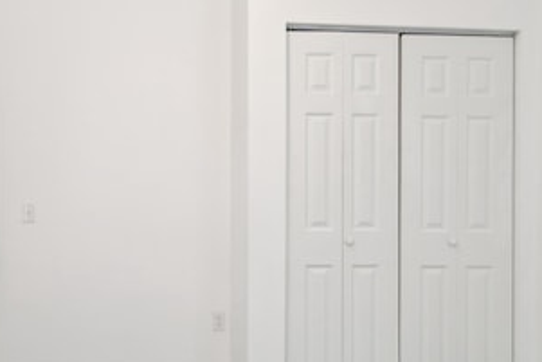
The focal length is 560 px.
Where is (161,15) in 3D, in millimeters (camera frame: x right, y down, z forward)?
(-737, -1091, 3700)

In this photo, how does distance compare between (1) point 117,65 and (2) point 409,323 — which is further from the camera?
(1) point 117,65

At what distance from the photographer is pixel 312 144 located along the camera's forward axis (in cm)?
304

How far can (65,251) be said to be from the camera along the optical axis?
3.51m

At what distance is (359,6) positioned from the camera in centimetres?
310

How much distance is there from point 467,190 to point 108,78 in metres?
2.27

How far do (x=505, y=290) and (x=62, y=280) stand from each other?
8.58 ft

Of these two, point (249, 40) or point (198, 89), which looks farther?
point (198, 89)

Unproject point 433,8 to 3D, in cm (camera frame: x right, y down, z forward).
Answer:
(84, -91, 318)

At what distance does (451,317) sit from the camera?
3.13 meters

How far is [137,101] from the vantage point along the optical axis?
3.65m

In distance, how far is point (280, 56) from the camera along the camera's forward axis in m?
3.01

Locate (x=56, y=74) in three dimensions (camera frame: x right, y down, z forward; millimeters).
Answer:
(-1410, -698, 3567)

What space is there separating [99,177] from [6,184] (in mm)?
607

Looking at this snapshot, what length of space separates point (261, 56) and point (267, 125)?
1.18ft

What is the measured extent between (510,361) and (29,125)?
10.4ft

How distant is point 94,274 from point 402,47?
2.29 meters

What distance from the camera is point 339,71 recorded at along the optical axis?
3088 mm

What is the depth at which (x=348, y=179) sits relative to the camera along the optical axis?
10.1 ft

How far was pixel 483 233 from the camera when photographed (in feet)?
10.4
